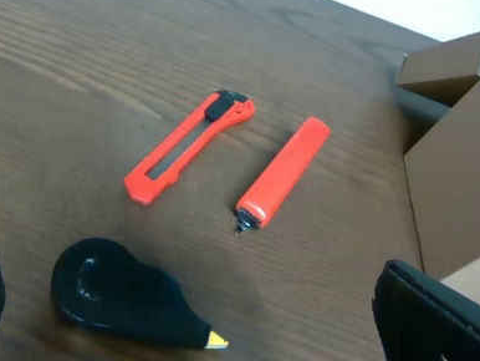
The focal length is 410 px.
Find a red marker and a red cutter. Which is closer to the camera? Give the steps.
Red marker: pixel (263, 198), depth ~ 25.6 cm
Red cutter: pixel (226, 107), depth ~ 32.6 cm
Comparison: 25.6 < 32.6
Closer to the camera: red marker
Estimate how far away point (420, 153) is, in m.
0.347
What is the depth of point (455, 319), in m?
0.068
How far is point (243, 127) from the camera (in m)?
0.340
